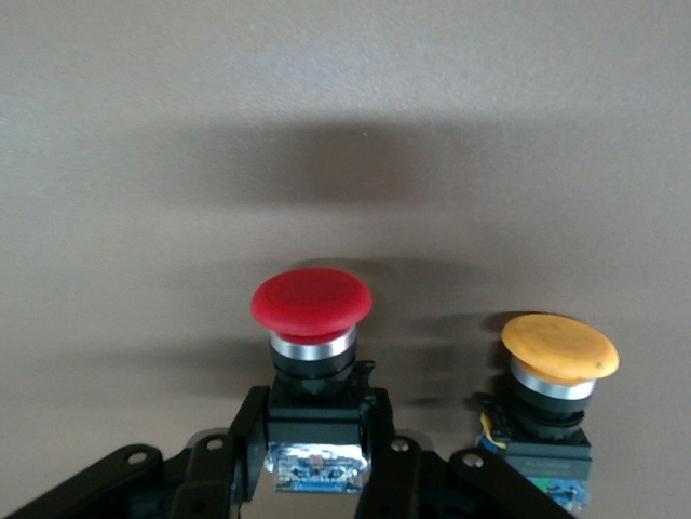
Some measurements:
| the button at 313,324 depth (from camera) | 12.7 cm |
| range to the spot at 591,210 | 15.9 cm |
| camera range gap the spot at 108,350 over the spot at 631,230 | 2.8 cm |
